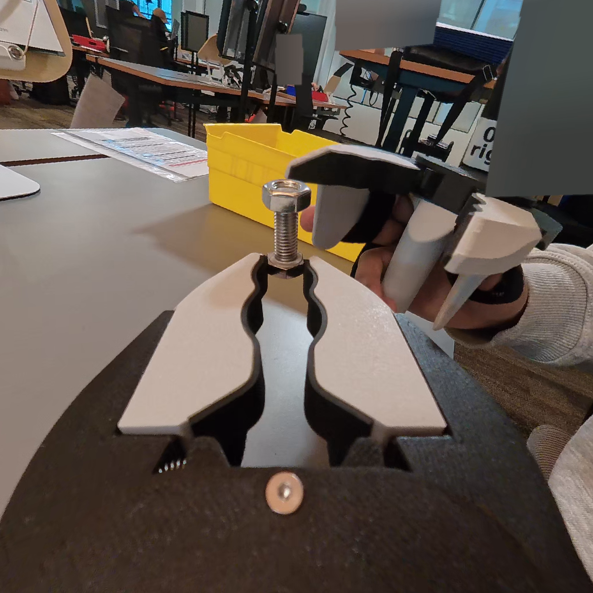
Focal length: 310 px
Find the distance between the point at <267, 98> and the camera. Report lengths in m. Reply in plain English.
The distance between the lens and the point at <267, 98> is 2.85 metres.
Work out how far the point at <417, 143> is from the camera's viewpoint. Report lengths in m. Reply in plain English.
The camera is separated from the point at <417, 143> by 2.32 metres.
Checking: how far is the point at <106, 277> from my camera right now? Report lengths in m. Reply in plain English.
Relative to the camera, the point at <106, 277> sits at a depth of 0.27 metres.
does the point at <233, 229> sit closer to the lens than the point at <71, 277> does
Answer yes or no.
No
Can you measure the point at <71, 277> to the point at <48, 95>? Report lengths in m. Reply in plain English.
The direct distance between the point at <71, 277> and the point at <48, 95> works out to 5.36 metres.
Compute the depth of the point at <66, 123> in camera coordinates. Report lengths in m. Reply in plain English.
From the viewpoint of this photo, the point at <66, 123> is 3.24 metres away.
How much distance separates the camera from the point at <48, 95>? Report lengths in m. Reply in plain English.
From the lens, the point at <48, 95> is about 3.82 metres away.
